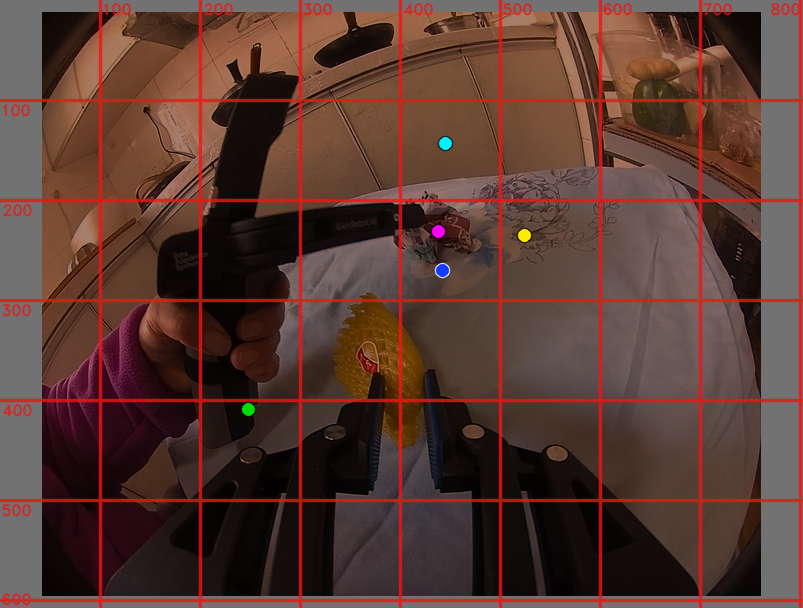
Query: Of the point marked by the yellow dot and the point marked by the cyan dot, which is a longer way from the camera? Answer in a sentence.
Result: The farther one is the point marked by the cyan dot.
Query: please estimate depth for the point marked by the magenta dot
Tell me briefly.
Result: Roughly 21.0 cm.
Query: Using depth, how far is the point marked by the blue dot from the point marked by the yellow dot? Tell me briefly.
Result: roughly 8.0 cm
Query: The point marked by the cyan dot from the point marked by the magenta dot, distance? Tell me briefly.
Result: ~65.1 cm
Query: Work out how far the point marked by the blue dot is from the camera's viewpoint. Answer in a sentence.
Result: It's about 23.0 cm away.
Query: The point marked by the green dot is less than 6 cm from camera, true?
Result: no
